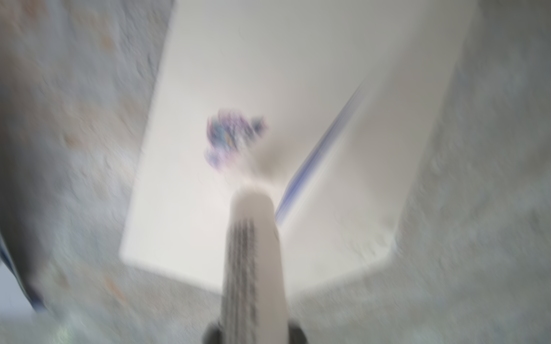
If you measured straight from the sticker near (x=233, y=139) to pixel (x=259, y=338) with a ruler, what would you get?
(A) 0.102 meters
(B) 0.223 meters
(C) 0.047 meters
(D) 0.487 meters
(A)
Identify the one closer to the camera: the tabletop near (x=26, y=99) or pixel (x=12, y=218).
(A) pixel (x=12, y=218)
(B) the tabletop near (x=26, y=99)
(B)
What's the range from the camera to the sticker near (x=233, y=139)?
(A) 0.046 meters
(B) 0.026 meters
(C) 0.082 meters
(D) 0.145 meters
(D)
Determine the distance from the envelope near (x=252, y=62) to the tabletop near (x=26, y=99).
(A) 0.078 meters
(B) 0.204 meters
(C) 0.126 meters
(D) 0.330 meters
(C)
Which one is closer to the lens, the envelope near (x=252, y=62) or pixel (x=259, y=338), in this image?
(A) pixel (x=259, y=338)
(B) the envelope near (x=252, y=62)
(A)
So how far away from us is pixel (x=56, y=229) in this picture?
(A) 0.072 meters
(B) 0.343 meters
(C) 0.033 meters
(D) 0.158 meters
(D)
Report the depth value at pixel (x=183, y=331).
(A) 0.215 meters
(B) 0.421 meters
(A)
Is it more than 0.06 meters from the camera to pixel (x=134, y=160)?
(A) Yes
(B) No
(A)
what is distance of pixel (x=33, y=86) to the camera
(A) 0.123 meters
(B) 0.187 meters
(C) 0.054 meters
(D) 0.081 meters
(A)
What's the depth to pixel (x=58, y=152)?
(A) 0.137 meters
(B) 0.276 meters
(A)
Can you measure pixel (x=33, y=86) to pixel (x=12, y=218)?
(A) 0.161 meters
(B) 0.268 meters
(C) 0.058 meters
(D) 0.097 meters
(D)
